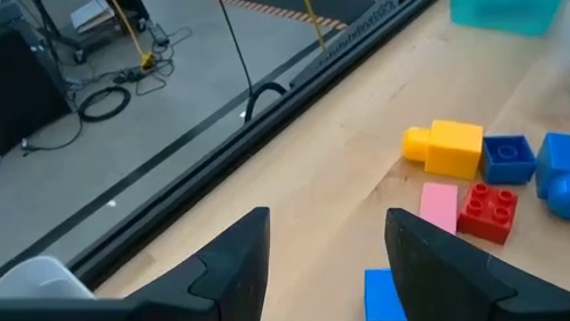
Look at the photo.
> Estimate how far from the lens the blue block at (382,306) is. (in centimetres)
About 19.6 cm.
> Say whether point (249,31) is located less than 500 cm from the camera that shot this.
Yes.
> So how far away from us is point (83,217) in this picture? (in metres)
About 1.495 m.
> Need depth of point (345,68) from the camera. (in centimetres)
About 41.9 cm.
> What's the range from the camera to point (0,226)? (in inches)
About 60.6 in.
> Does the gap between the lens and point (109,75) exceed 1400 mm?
Yes.
